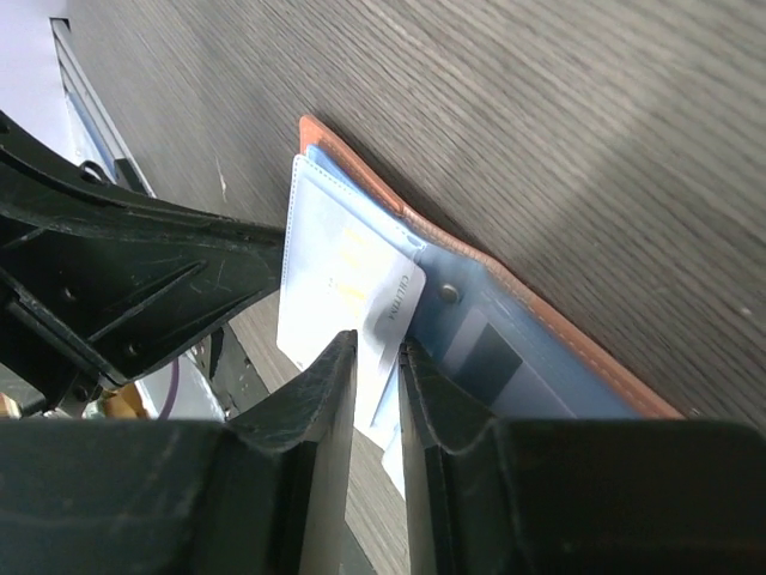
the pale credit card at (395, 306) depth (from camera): 14.0 centimetres
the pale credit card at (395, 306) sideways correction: right 0.6 centimetres
